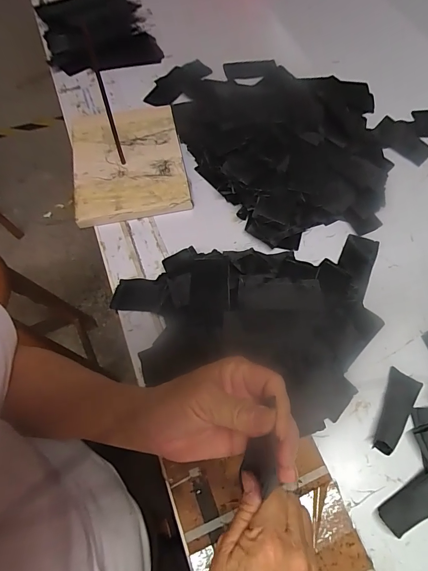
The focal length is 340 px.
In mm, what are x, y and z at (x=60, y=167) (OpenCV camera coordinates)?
(-785, -612, 1927)

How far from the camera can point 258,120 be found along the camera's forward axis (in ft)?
1.895

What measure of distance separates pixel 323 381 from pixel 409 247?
0.285 metres

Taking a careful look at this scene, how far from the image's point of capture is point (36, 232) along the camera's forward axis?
1639 millimetres

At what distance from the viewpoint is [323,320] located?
17.47 inches

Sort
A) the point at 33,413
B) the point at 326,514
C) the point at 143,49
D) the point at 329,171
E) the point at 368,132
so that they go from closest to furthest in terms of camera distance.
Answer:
1. the point at 33,413
2. the point at 326,514
3. the point at 329,171
4. the point at 368,132
5. the point at 143,49

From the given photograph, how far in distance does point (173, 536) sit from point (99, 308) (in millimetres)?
1029

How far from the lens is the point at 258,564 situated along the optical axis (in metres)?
0.198

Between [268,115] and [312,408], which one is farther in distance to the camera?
[268,115]

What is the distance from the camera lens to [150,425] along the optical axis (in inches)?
9.04

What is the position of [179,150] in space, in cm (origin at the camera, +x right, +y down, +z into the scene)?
(-5.6, -24.4, 64.6)

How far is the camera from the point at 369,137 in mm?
641

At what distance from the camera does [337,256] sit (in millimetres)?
522

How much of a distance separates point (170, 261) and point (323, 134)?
1.159ft

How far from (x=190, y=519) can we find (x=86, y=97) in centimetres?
80.7

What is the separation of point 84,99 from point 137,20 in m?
0.276

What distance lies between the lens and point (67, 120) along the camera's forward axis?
0.715m

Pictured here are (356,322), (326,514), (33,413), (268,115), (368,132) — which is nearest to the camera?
(33,413)

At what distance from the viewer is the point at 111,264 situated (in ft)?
1.824

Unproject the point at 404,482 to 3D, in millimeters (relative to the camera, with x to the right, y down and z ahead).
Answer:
(231, 238, 369)

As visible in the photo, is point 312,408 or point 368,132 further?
point 368,132

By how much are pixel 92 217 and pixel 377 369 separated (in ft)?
1.631

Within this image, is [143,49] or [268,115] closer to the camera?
[268,115]
